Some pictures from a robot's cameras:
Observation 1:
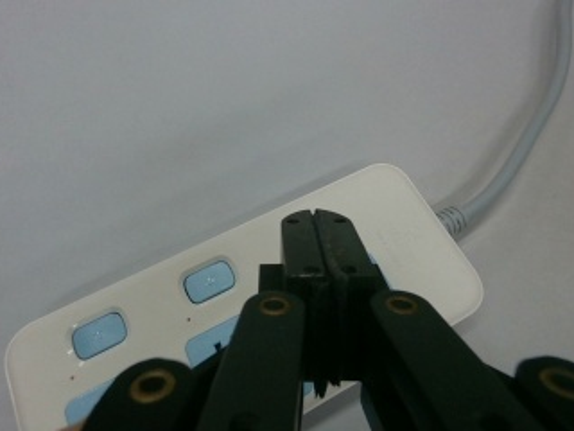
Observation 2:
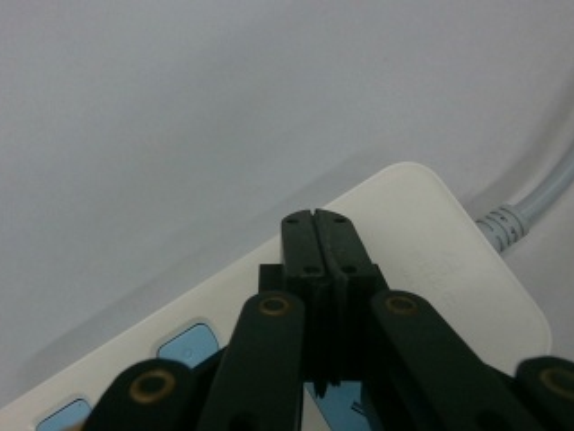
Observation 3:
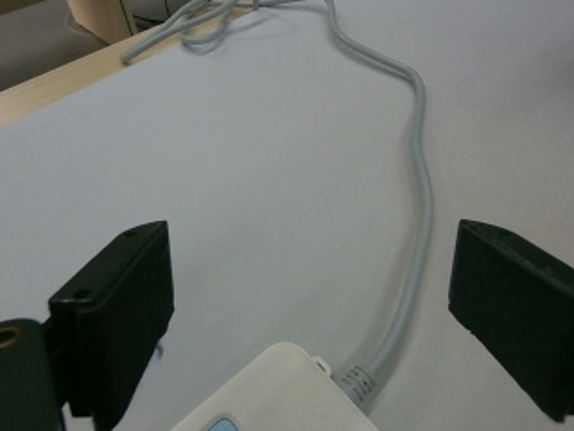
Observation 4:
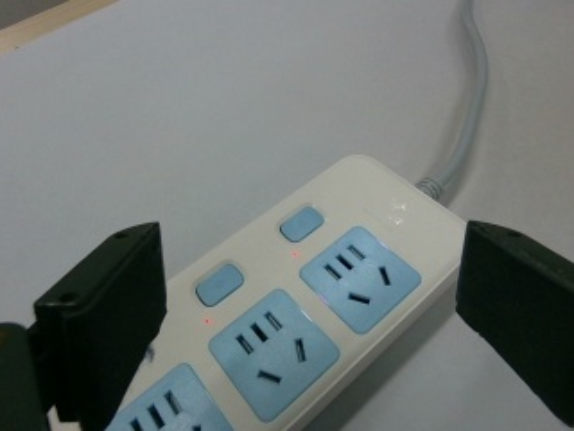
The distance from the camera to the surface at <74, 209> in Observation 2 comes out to 0.159 m.
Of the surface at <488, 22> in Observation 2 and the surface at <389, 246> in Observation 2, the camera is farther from the surface at <488, 22> in Observation 2.
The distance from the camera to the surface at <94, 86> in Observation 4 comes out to 0.281 m.
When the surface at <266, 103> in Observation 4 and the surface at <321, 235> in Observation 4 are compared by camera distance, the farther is the surface at <266, 103> in Observation 4.
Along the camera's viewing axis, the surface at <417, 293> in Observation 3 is 0.220 m out.
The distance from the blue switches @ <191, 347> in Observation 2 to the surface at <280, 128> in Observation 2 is 0.091 m.
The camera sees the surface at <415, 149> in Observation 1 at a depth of 0.207 m.
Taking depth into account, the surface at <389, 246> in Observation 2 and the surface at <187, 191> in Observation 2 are 0.083 m apart.
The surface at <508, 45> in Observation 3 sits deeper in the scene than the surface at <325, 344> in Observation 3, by 0.190 m.
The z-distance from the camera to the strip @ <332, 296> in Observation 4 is 0.147 m.
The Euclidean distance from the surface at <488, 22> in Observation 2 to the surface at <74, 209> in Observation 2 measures 0.190 m.
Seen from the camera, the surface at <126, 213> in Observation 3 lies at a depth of 0.259 m.
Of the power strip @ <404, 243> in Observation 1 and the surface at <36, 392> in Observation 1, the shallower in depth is the surface at <36, 392> in Observation 1.
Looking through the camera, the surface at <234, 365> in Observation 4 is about 0.134 m away.
